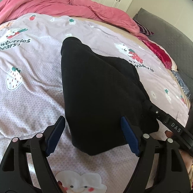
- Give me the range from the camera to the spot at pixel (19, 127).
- Depth: 4.2 inches.
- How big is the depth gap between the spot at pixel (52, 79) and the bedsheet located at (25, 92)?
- Estimated 1.5 inches.
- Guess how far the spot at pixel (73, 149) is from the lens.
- Somewhere near 4.9 inches.
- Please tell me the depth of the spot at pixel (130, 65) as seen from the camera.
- 9.7 inches from the camera.
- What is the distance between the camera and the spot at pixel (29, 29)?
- The camera is 9.3 inches from the spot at pixel (29, 29).
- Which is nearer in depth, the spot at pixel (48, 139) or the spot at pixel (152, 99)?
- It looks like the spot at pixel (48, 139) is nearer.
